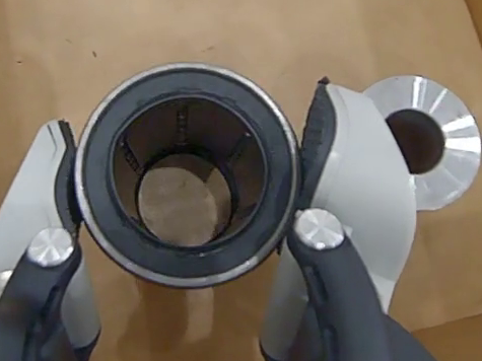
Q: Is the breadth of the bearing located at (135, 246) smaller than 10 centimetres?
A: Yes
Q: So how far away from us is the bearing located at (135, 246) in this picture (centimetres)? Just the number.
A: 10.3
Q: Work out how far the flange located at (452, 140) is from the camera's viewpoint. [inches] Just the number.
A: 5.2
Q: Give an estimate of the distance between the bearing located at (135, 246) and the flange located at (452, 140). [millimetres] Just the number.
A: 91
